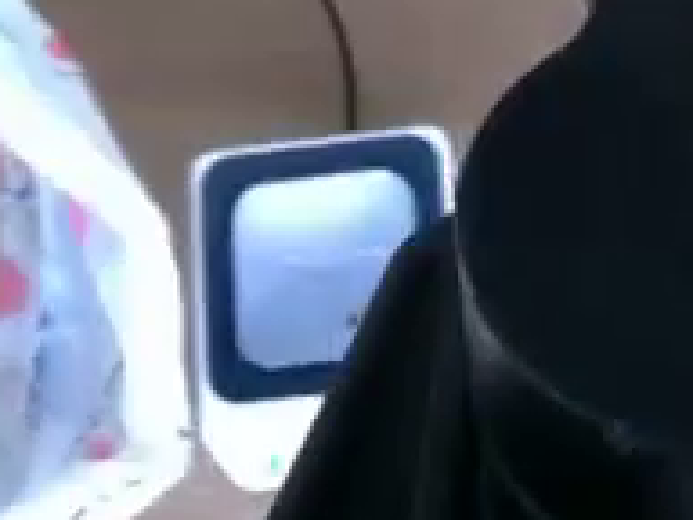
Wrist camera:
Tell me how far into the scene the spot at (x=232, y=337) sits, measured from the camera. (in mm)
421 millimetres
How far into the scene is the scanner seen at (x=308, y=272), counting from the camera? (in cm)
42.5 centimetres
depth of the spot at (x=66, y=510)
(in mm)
411 millimetres
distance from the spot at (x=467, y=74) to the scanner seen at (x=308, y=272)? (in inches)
5.8 inches
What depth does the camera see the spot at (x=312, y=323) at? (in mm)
418 millimetres
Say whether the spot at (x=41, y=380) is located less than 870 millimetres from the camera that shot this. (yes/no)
yes
